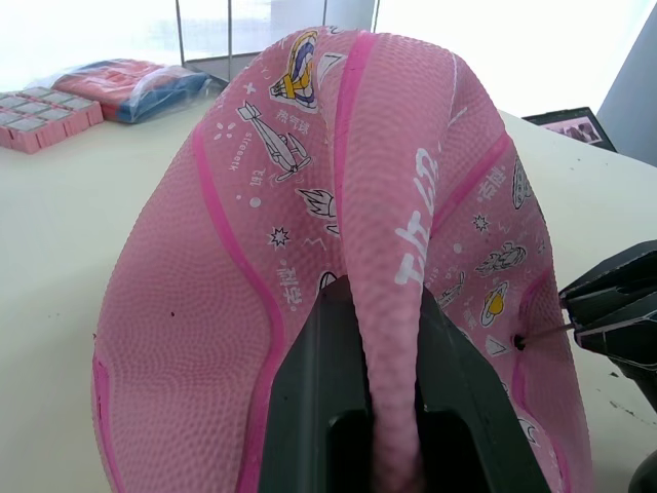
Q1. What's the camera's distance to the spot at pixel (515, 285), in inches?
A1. 5.3

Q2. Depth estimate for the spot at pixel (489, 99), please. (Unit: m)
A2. 0.112

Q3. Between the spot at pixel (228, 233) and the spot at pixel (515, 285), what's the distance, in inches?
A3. 3.7

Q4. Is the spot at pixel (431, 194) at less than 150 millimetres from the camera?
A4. yes

